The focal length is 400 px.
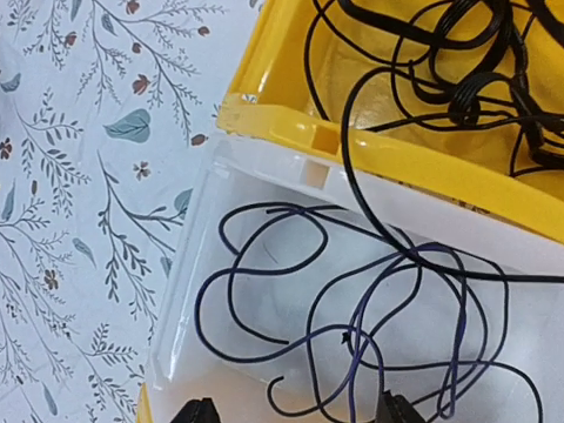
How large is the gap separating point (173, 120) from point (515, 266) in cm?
17.6

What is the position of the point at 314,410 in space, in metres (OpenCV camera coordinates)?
(0.015, 0.095, 0.174)

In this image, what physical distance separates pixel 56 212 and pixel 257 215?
5.42 inches

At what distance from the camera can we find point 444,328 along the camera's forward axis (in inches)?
6.53

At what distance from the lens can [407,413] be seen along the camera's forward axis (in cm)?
7.9

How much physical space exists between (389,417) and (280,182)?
0.068 metres

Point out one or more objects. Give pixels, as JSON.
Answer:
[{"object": "dark cable", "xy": [347, 337]}, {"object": "black cable", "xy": [476, 86]}]

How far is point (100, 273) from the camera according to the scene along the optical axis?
21.9 centimetres

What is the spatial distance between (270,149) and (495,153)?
109 millimetres

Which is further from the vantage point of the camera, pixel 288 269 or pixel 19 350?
pixel 19 350

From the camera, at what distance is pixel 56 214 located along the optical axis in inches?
8.99

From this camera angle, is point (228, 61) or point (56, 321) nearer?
point (228, 61)

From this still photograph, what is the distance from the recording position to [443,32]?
0.157 metres

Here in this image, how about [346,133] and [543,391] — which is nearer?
[346,133]

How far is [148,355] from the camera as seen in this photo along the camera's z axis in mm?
211

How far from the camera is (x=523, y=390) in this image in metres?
0.154

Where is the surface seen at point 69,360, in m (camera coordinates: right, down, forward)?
(-0.141, 0.098, 0.228)

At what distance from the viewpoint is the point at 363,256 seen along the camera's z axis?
17.6 cm
